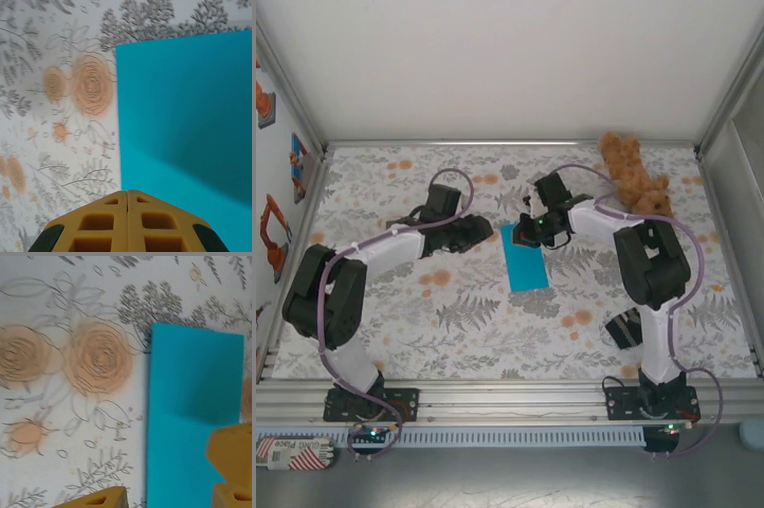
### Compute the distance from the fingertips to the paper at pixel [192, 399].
It measures 0.111 metres.

